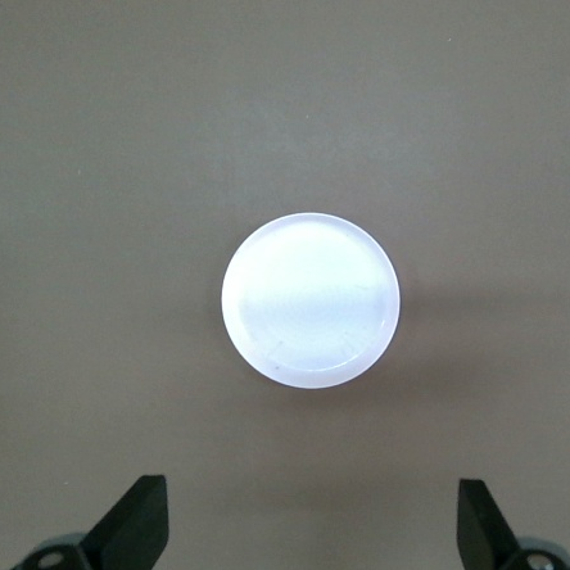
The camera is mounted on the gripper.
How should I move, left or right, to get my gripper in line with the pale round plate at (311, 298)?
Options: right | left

left

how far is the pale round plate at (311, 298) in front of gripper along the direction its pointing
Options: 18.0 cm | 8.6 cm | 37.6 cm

37.6 cm

